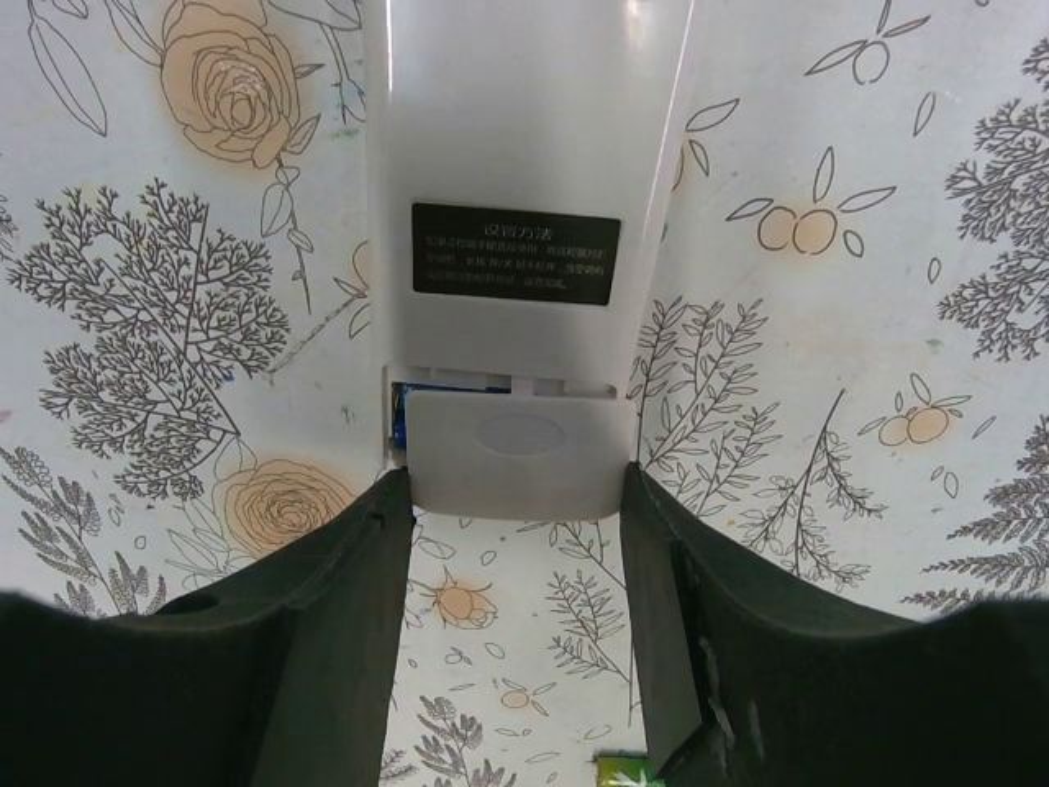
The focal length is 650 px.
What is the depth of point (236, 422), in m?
0.158
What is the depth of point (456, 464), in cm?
14.1
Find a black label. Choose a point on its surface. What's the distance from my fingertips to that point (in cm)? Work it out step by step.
Where the fingertips would meet: pixel (519, 483), depth ≈ 14.9 cm
Black label: pixel (482, 253), depth ≈ 11.8 cm
Ahead = object depth − fingertip depth = 11.8 − 14.9 = -3.1 cm
Right of the fingertips ≈ -0.6 cm
Down from the fingertips ≈ -4.6 cm
Straight-line distance = √(ahead² + right² + down²) = √((-3.1)² + (-0.6)² + (-4.6)²) = 5.6 cm
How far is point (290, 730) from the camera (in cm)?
6.6
